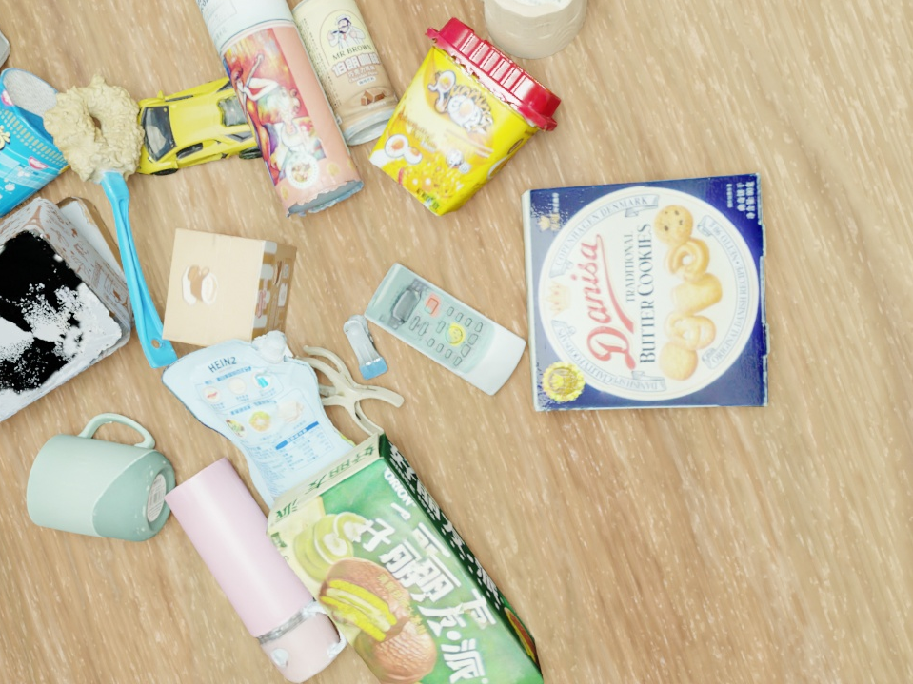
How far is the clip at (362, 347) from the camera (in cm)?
76.2
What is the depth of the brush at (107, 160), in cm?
74.1
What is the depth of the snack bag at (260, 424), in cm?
72.0
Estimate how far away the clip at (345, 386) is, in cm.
75.0
